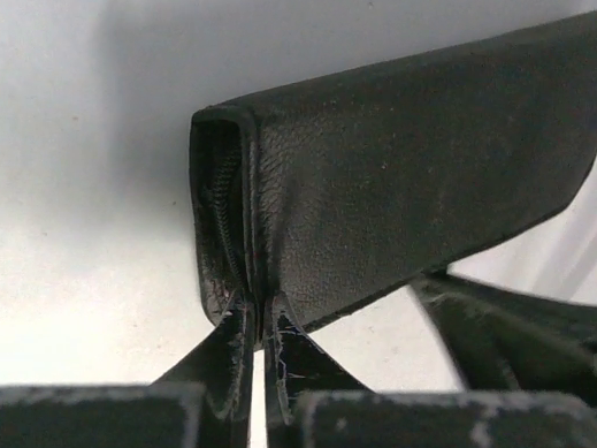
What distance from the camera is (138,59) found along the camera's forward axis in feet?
0.36

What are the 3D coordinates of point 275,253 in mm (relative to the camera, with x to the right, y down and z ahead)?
(-7, 9, 142)

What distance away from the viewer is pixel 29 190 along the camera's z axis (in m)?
0.11

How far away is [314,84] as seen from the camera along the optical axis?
0.470ft

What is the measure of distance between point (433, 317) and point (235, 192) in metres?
0.15

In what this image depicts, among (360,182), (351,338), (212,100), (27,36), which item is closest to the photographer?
(27,36)

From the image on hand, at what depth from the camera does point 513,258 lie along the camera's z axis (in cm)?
35.2

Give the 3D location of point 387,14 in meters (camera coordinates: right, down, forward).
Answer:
(0.027, -0.065, 0.159)

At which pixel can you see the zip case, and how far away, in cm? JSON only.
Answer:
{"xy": [420, 196], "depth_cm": 18.2}

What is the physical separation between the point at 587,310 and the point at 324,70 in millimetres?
166

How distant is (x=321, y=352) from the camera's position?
3.75 inches

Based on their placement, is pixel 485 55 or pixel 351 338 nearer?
pixel 485 55

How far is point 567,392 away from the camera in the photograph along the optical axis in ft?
0.69

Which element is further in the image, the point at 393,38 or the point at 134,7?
the point at 393,38

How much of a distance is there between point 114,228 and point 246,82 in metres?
0.05

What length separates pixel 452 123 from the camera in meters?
0.18

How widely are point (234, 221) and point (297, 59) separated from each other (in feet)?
0.16

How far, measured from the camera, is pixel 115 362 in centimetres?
14.5
